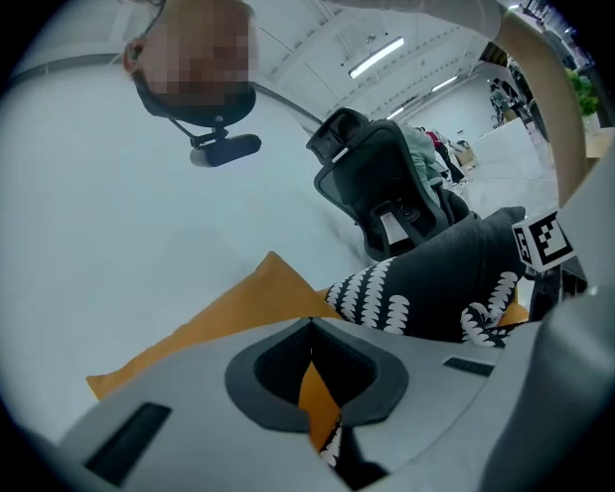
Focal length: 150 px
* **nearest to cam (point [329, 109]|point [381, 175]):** point [381, 175]
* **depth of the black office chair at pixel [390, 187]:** 60.2 centimetres
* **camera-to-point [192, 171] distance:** 47.0 centimetres
